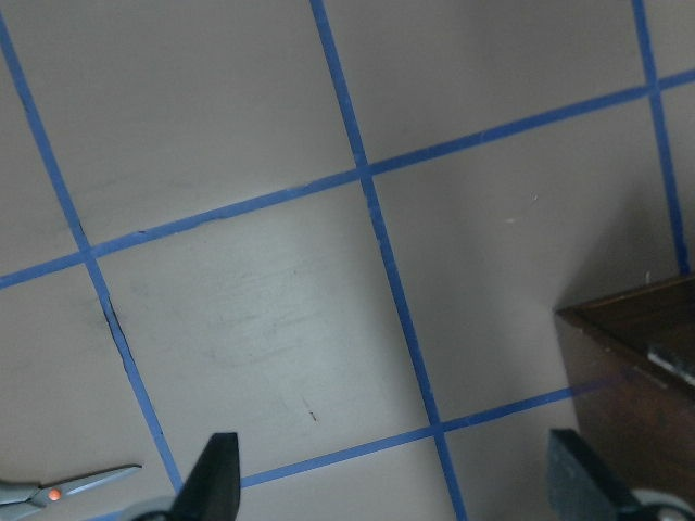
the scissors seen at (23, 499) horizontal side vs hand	Left
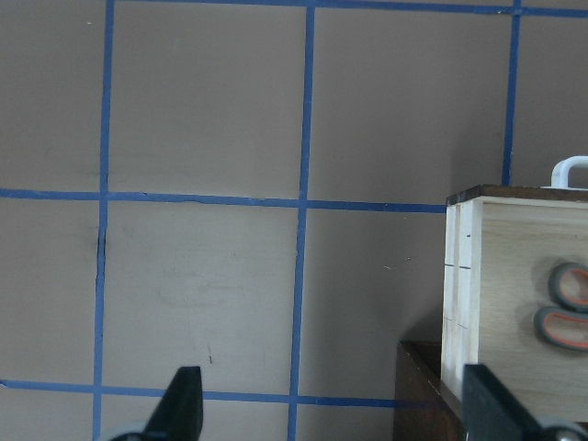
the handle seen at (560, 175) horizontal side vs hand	Right
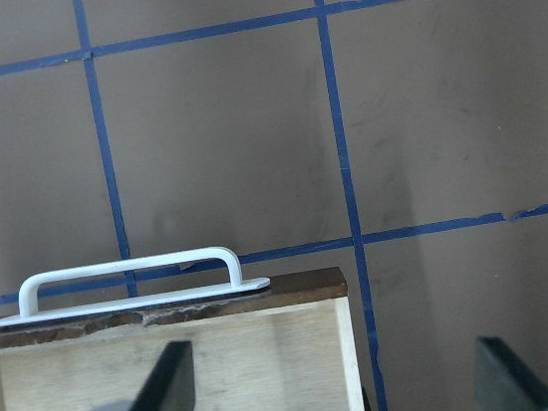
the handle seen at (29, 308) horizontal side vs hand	Left
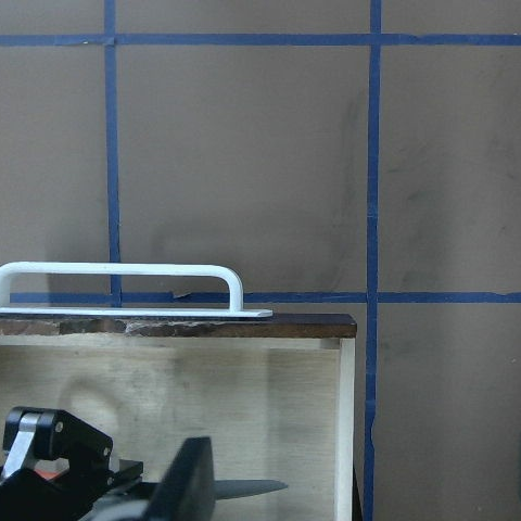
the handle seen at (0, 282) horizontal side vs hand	Left
